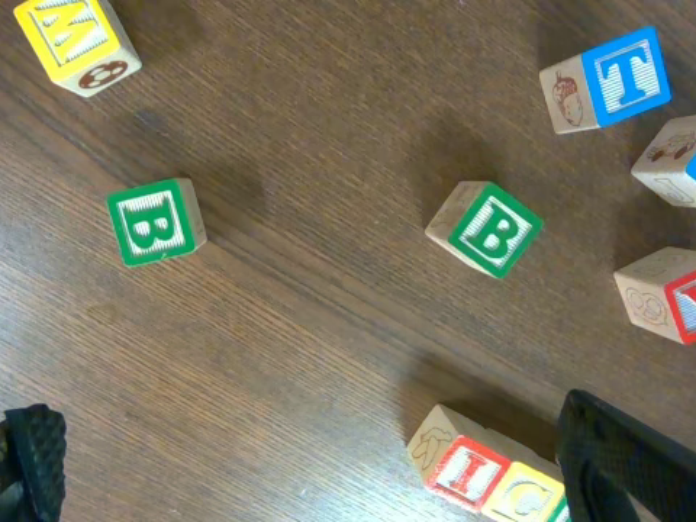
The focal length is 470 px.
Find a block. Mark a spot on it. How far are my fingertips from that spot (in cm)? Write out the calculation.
Where the fingertips would meet: pixel (290, 428), depth ≈ 9.5 cm
Block: pixel (603, 86), depth ≈ 18.4 cm
Ahead = object depth − fingertip depth = 18.4 − 9.5 = 8.9 cm
Right of the fingertips ≈ 12.3 cm
Down from the fingertips ≈ -10.3 cm
Total distance = √(ahead² + right² + down²) = √(8.9² + 12.3² + (-10.3)²) = 18.3 cm
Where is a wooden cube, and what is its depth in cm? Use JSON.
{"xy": [677, 284], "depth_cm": 19.9}
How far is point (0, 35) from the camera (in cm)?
20.4
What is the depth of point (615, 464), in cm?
7.1
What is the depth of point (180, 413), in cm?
23.4
